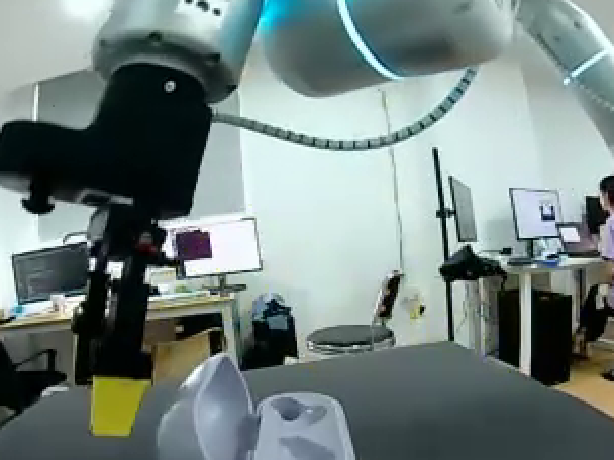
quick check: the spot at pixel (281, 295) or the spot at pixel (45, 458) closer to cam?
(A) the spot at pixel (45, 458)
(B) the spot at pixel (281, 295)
(A)
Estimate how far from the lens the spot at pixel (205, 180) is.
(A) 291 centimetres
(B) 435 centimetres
(A)
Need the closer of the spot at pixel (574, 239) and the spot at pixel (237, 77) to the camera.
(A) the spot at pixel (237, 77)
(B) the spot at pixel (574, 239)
(A)
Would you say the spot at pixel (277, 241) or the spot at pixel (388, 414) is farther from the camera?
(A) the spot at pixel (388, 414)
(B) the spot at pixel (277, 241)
(B)
